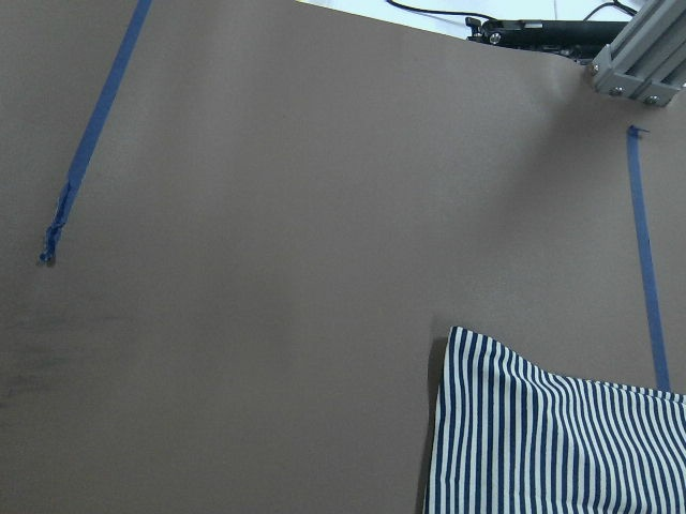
- what is distance of point column 336, row 227 to the camera
(Unit: cm) Just the number.
= 33.3
- Give me the depth of point column 401, row 95. (Unit: cm) Just the number.
= 38.5
- farther from camera: point column 284, row 201 than point column 173, row 418? (yes/no)
= Yes
- Give me the difference in range between point column 668, row 243 and point column 143, row 333, the first being farther. (Unit: cm) Just the number.
= 8.5
